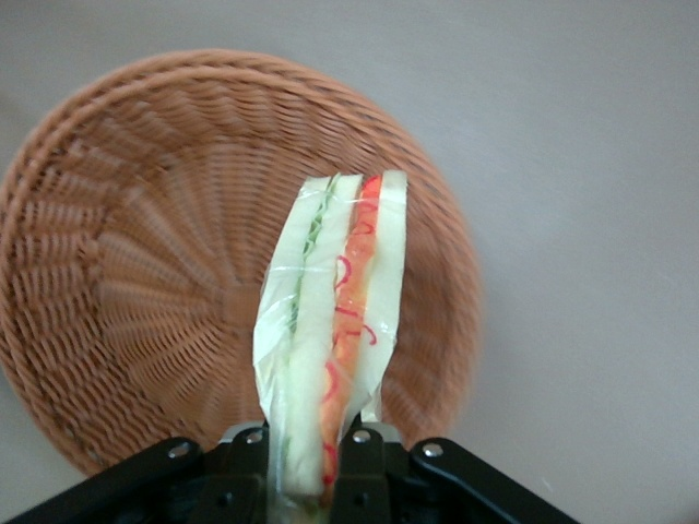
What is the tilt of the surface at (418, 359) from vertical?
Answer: 34 deg.
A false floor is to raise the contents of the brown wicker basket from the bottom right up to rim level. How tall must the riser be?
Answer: 4.4 cm.
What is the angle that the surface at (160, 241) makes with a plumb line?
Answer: 87 deg.
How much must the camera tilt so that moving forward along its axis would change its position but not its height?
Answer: 78 deg.
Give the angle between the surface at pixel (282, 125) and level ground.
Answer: 56 deg.
